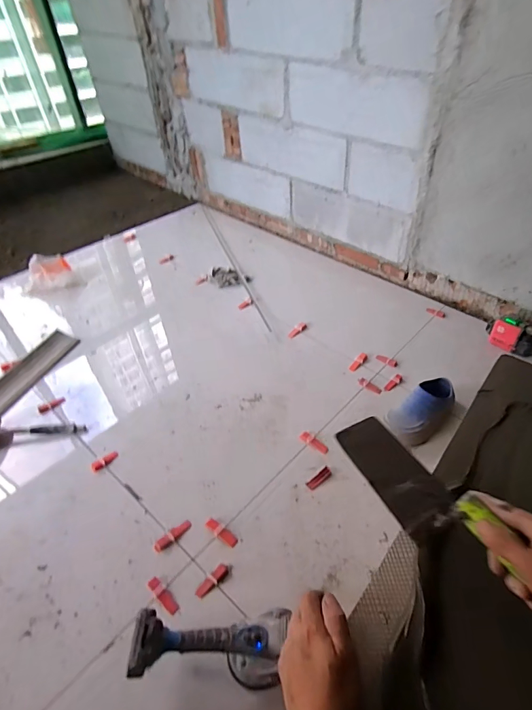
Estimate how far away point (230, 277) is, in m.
1.65
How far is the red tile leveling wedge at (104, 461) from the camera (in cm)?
106.8
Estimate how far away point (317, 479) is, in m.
1.02
